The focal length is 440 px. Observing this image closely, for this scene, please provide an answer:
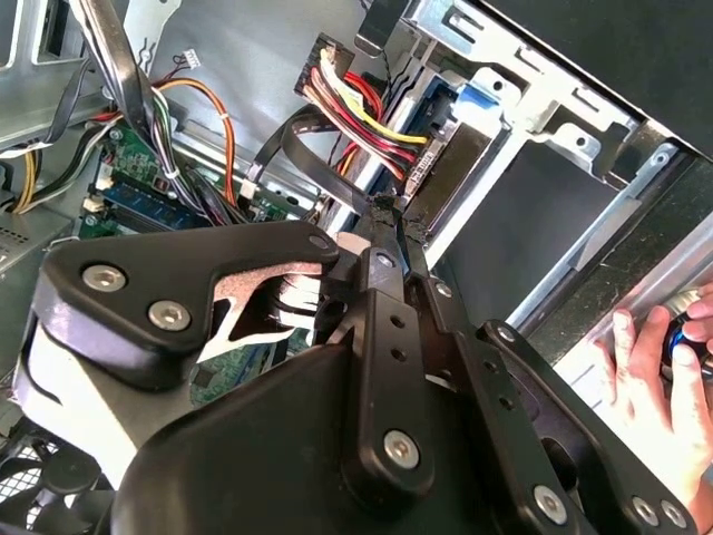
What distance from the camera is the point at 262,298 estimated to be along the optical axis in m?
0.110

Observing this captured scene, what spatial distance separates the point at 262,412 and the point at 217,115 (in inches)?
11.03

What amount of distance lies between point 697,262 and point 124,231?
0.449 m

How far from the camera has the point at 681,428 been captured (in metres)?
0.340

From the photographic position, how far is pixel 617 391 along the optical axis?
0.383 m

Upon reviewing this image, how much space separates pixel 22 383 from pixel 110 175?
0.261m

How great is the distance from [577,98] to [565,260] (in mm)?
58

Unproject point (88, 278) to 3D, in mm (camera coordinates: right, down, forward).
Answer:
(-43, 2, 70)

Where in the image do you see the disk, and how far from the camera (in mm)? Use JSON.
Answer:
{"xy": [446, 151], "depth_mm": 160}

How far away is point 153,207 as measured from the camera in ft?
0.986

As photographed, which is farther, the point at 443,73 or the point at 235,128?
the point at 235,128

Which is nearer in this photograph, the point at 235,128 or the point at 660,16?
the point at 660,16

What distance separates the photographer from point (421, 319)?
0.115 metres

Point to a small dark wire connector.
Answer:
[387, 204]

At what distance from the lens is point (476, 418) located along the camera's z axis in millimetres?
80

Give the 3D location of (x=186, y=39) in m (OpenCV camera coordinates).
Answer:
(-0.108, -0.145, 0.282)

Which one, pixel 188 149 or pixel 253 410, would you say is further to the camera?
pixel 188 149

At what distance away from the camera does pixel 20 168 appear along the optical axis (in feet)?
1.043

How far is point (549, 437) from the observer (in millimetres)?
98
